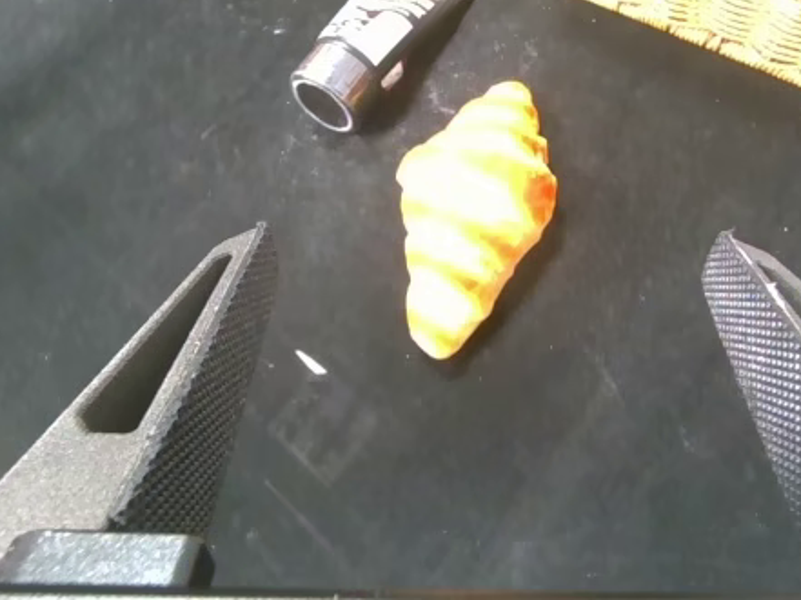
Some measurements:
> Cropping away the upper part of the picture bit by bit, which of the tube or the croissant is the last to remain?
The croissant.
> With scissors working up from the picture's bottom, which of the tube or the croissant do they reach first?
The croissant.
